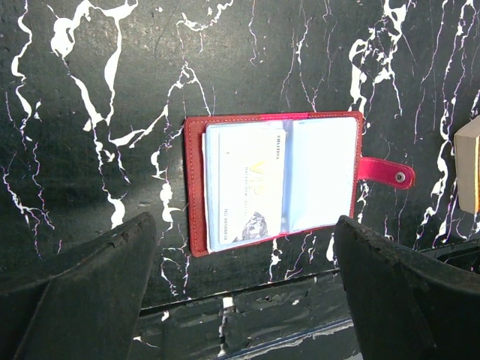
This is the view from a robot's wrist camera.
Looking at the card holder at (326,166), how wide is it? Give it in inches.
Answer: ~3.9 inches
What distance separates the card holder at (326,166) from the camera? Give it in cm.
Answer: ~27.1 centimetres
